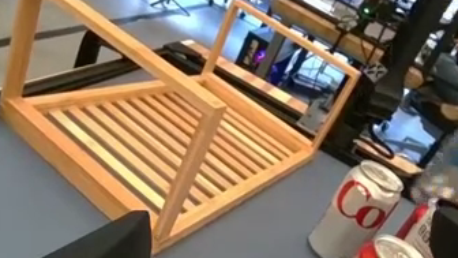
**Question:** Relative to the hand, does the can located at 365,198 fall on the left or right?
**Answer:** right

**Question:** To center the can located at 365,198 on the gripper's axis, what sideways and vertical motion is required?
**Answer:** right by 4.4 inches, down by 5.9 inches

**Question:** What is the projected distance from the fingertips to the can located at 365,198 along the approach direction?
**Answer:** 13.0 inches

